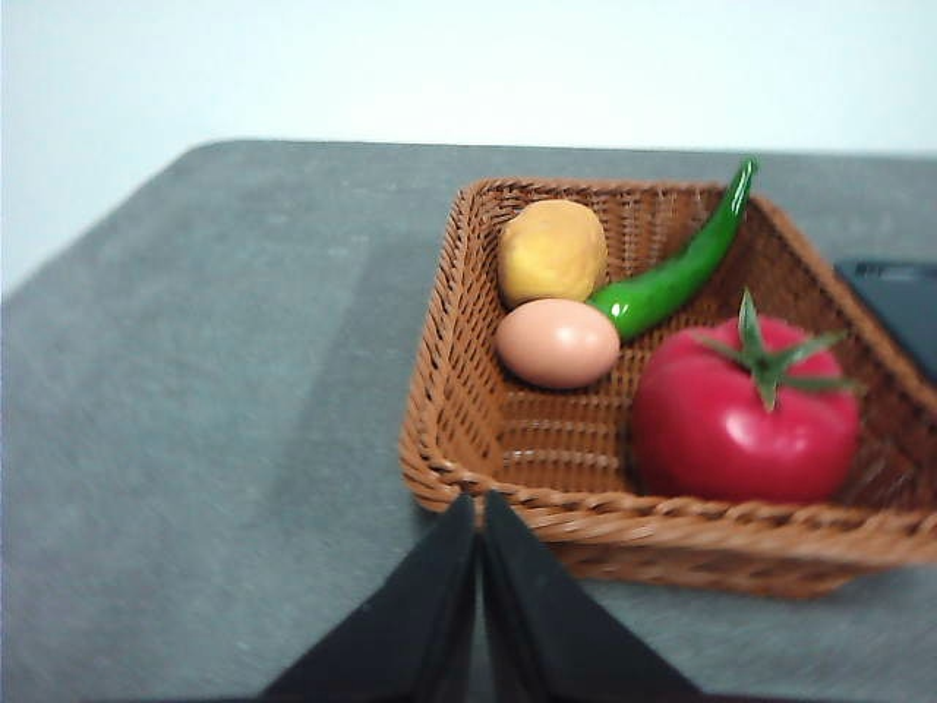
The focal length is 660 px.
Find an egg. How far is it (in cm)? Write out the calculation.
Pixel: (557, 343)
Edge pixels: (495, 344), (620, 344)
Size in pixels = 620 - 495 = 125 px
True size ≈ 6.0 cm
Distance from the camera = focal length × true size / size in pixels = 660 × 6.0 / 125 = 31.7 cm
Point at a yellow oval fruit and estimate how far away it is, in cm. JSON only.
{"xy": [551, 252], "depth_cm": 34.8}
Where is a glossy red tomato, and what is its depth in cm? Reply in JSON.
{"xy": [743, 421], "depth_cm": 22.2}
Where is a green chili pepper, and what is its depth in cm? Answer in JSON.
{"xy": [681, 267], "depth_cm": 38.1}
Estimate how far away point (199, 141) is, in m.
0.70
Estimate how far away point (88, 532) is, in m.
0.26
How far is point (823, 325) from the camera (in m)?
0.31
